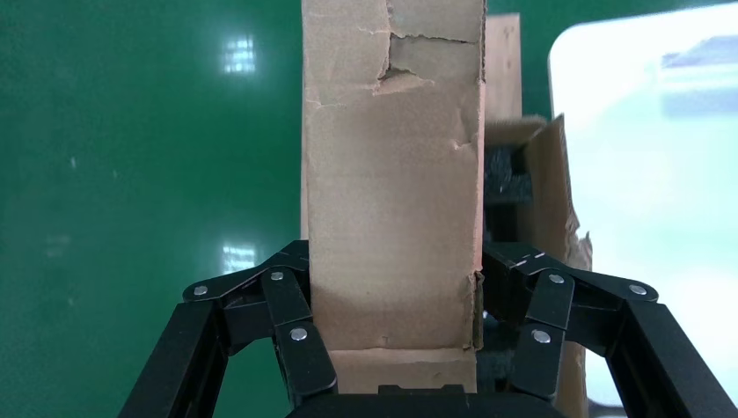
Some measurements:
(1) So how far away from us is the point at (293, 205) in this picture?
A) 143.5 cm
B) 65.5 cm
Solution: B
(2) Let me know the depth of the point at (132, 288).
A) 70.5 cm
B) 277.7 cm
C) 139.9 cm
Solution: A
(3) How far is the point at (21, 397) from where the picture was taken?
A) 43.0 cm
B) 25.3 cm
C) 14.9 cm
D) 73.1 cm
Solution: D
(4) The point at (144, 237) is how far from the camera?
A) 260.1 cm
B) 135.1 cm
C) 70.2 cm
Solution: C
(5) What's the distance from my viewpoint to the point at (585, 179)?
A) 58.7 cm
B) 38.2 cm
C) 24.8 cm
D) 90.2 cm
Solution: A
